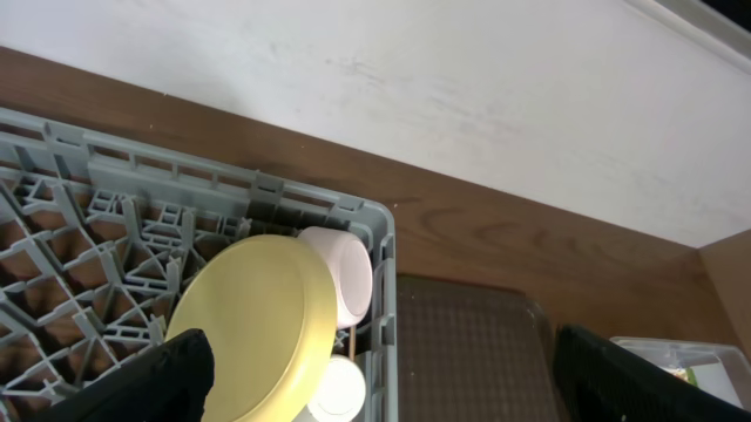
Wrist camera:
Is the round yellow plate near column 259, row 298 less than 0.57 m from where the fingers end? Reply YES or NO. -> YES
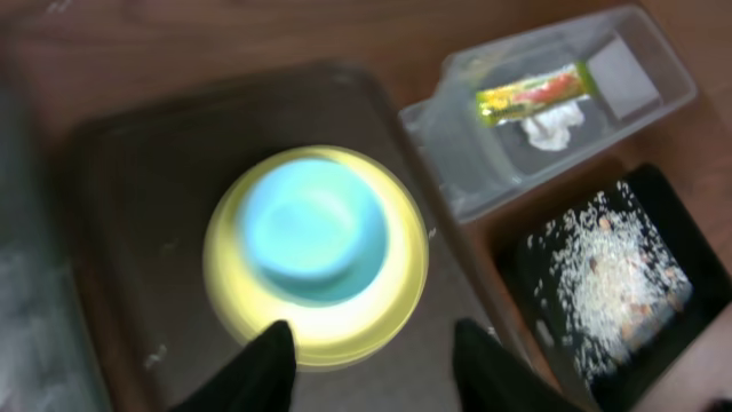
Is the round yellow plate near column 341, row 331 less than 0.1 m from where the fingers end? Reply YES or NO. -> NO
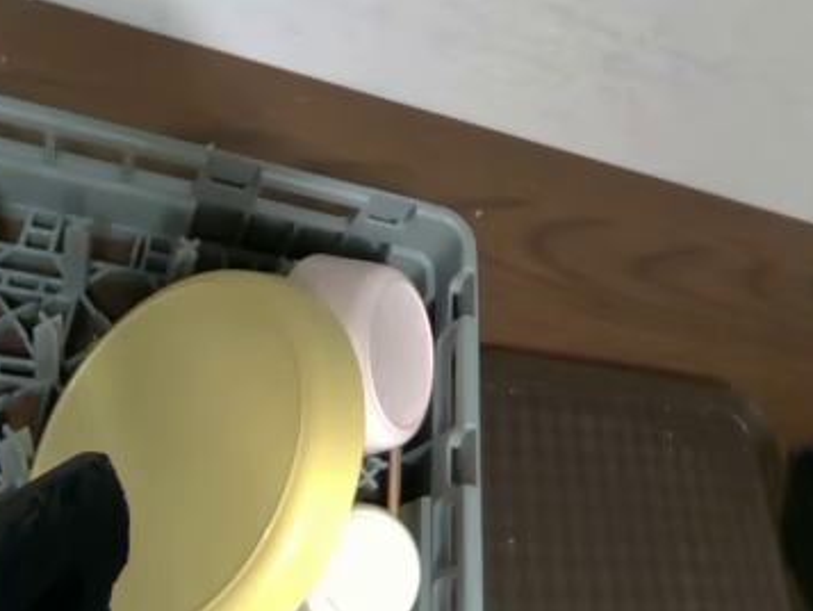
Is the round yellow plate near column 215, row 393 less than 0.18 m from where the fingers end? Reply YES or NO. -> NO
